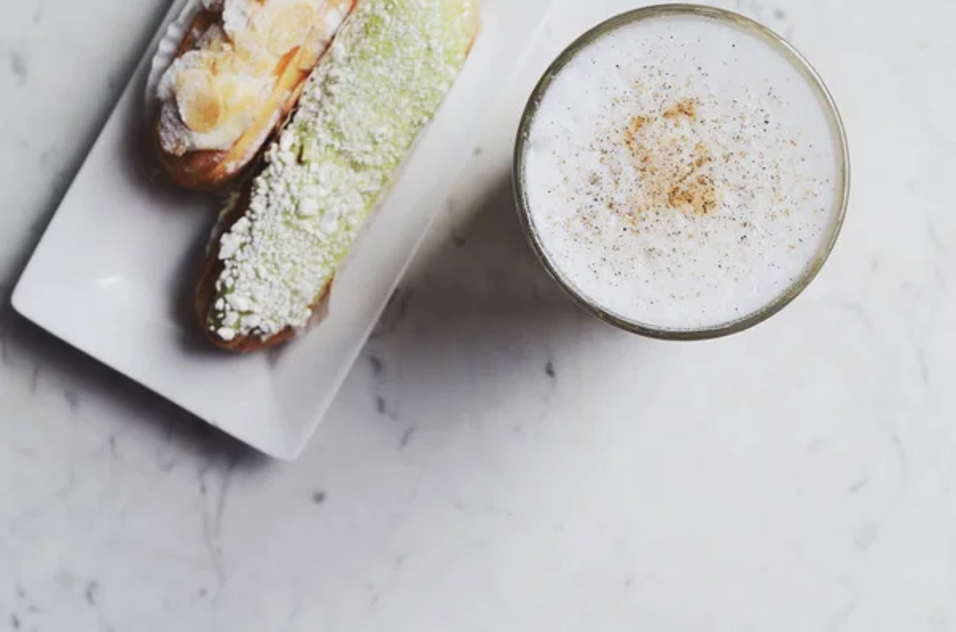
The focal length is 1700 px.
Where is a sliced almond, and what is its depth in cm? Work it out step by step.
Location: (199, 101)
Endpoints: (190, 69), (207, 131)
Size in the image = √((207 - 190)² + (131 - 69)²) = 64 px
Actual size ≈ 1.6 cm
Distance from the camera = focal length × actual size / size in the image = 1700 × 1.6 / 64 = 42.5 cm
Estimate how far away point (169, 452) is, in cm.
45.7
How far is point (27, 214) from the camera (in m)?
0.452
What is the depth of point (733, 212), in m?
0.395
